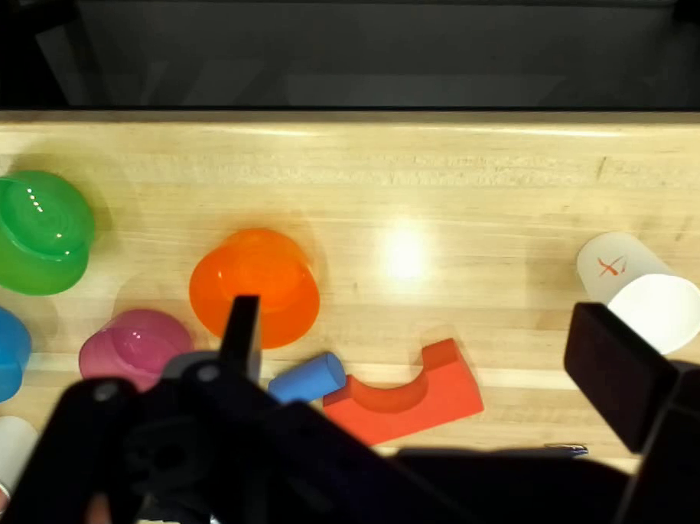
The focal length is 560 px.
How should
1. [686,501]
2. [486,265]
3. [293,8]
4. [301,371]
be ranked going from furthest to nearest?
[293,8] > [301,371] > [486,265] > [686,501]

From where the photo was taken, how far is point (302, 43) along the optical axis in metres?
1.35

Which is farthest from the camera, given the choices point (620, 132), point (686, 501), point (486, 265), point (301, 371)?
point (301, 371)

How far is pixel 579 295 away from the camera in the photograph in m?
0.55

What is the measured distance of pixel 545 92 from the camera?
1413mm

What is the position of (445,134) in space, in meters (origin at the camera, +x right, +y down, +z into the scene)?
(0.078, -0.105, 0.467)

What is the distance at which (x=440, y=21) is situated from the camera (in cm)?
132.8

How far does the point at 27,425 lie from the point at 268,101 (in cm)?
98.6

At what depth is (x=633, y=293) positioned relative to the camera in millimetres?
441

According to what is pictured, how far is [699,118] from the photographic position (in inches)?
18.53

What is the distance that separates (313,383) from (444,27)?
41.49 inches

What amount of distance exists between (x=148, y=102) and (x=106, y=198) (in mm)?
1022

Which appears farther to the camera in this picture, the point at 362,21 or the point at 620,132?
the point at 362,21

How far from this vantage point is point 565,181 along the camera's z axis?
1.603 feet

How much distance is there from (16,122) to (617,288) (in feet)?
1.68

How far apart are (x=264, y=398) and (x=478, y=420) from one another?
1.927 ft

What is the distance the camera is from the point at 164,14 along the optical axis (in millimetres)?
1312

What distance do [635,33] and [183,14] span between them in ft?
3.47

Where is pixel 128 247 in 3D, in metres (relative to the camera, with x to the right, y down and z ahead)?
(-0.212, -0.013, 0.524)

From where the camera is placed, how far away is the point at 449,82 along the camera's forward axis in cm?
139.9

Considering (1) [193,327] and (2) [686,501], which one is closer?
(2) [686,501]

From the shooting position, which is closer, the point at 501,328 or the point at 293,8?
the point at 501,328

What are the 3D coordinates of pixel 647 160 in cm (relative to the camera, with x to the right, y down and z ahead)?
(24.3, -8.3, 47.7)
